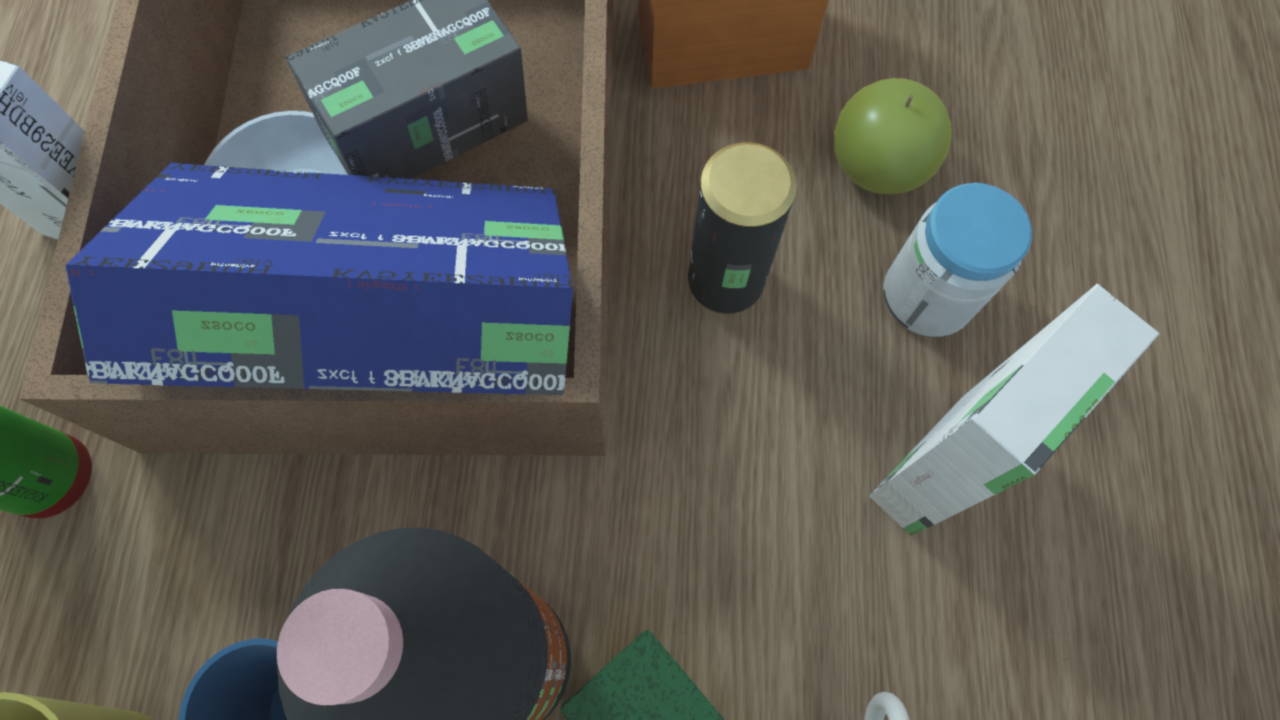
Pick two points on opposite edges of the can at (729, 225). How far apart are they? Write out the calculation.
True size ≈ 5.0 cm
Edges: (696, 214), (779, 241)
Apparent size = sqrt((779 - 696)^2 + (241 - 214)^2) = 87 px
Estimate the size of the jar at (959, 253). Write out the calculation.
True size ≈ 10.7 cm
Edges: (897, 319), (1013, 197)
Apparent size = sqrt((1013 - 897)^2 + (319 - 197)^2) = 168 px
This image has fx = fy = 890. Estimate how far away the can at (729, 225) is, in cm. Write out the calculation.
Depth = focal length * true size / apparent size = 890 * 5.0 / 87 = 51.1 cm
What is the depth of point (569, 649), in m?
0.528
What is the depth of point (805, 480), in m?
0.572
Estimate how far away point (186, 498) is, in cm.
56.5
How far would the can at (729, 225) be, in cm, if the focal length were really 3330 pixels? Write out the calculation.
Depth = focal length * true size / apparent size = 3330 * 5.0 / 87 = 191.4 cm
